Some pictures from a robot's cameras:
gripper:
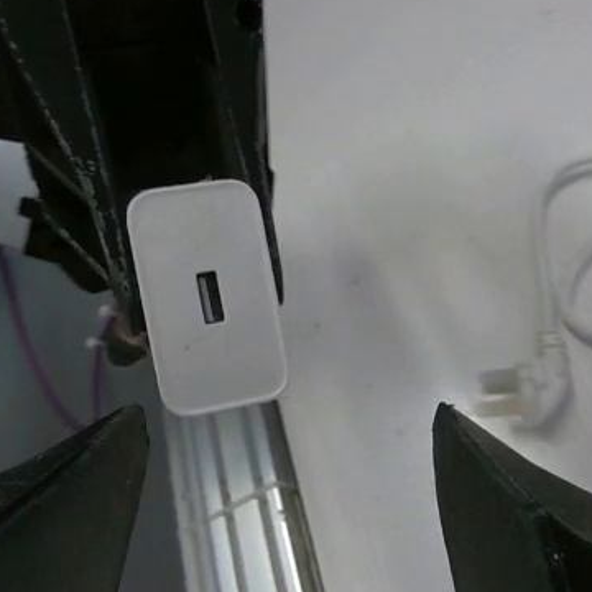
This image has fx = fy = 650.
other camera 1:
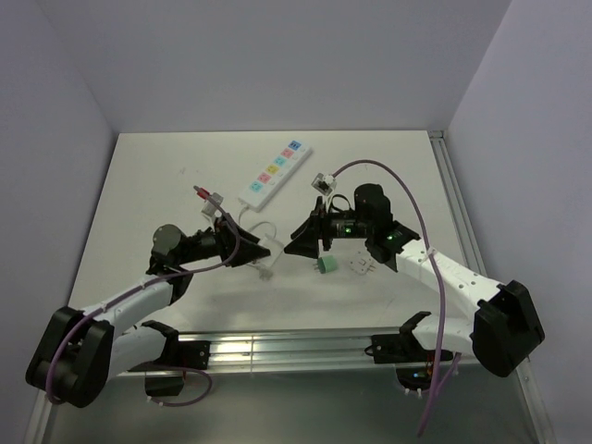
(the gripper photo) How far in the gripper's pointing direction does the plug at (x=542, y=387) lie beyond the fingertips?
11.5 centimetres
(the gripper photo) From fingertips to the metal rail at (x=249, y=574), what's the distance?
28.7 centimetres
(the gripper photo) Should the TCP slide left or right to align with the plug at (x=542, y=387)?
right
